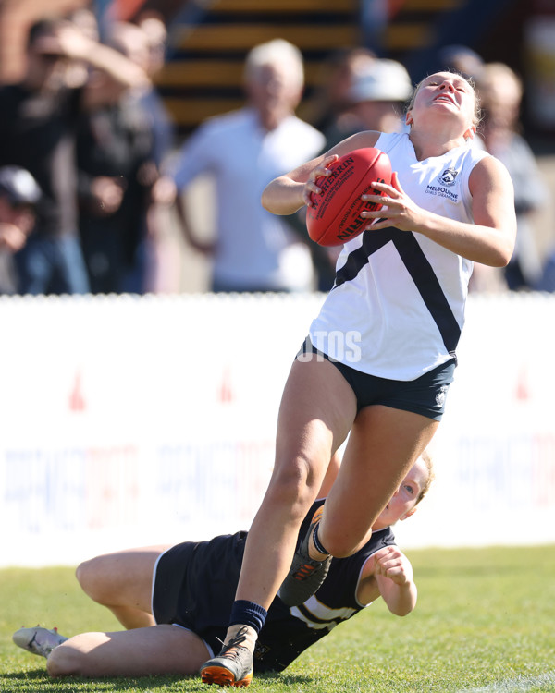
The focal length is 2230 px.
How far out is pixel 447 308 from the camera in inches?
298

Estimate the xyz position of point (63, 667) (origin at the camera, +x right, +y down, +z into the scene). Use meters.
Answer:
(-0.74, 1.12, 7.75)

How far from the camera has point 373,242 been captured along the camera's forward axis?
7602mm

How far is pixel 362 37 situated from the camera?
96.0 feet

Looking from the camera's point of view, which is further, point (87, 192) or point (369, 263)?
point (87, 192)

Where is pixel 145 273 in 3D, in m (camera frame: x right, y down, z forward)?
(-0.97, -0.54, 16.48)

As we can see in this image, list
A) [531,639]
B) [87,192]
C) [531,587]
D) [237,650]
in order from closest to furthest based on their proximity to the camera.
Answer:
[237,650], [531,639], [531,587], [87,192]

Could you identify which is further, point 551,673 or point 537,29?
point 537,29

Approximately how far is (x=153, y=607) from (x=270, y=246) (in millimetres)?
7707

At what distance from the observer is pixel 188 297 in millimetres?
14242

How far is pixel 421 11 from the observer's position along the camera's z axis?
32.3 metres

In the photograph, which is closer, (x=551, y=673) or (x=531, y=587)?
(x=551, y=673)

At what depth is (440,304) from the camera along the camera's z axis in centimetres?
754

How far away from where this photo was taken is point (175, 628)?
799 cm

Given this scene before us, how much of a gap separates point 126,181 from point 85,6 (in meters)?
11.6

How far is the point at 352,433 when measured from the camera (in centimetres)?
770

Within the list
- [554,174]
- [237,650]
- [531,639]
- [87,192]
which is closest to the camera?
[237,650]

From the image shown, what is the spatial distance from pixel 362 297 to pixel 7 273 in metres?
7.56

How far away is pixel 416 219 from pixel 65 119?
9039mm

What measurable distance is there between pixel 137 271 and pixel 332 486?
8674 millimetres

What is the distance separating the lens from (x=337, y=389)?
24.2 ft

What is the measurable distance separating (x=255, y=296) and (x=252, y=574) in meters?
7.52

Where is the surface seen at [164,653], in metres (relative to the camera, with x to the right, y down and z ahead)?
(-0.40, 1.07, 7.80)
